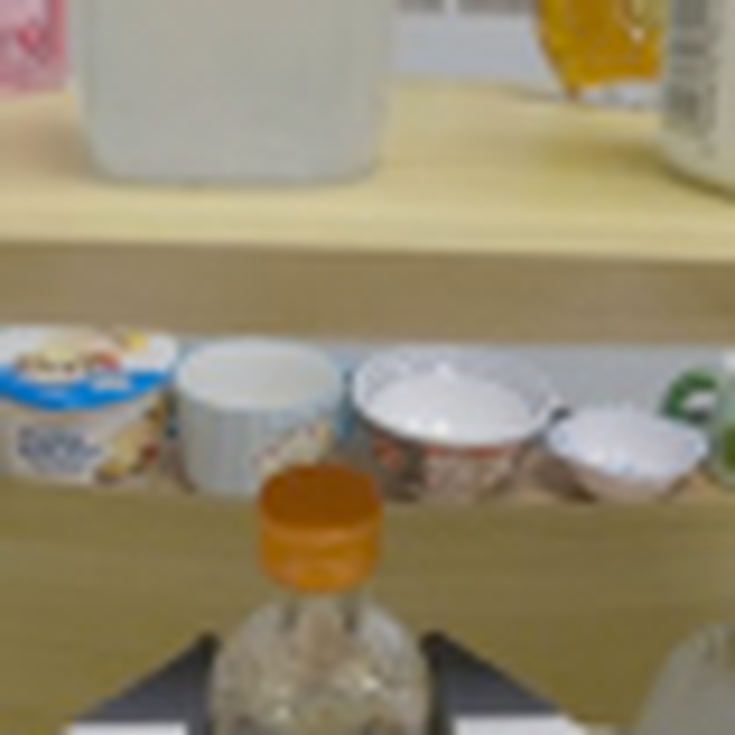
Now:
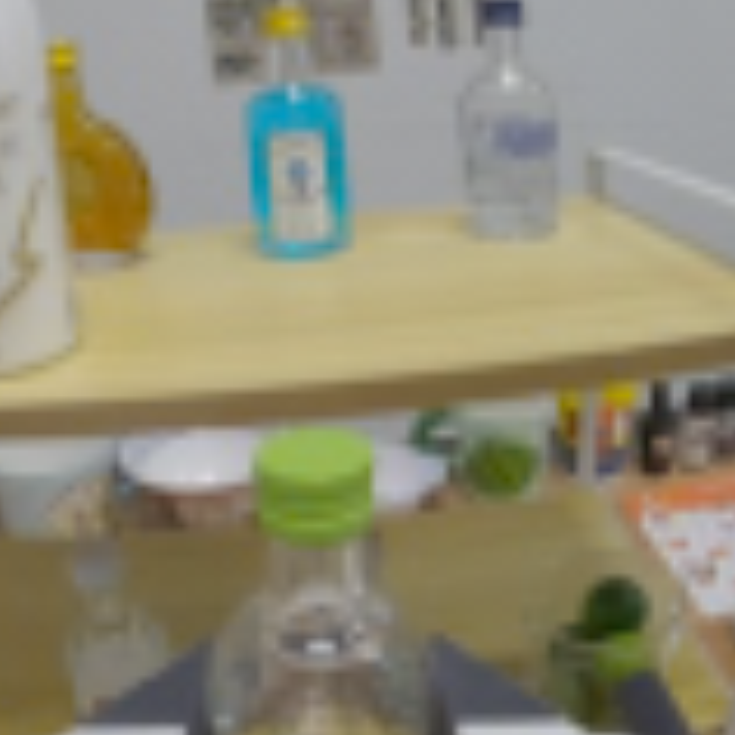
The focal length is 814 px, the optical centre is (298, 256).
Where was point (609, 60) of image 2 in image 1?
out of view
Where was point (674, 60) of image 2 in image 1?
out of view
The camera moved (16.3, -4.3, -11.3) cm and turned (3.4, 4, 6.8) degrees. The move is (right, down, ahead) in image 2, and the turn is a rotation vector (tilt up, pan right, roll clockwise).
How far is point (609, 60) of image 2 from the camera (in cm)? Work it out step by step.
Match in image 1: out of view, so can't triangulate
Estimated depth ~ 200.0 cm
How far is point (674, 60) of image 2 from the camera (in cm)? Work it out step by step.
Match in image 1: out of view, so can't triangulate
Estimated depth ~ 200.5 cm
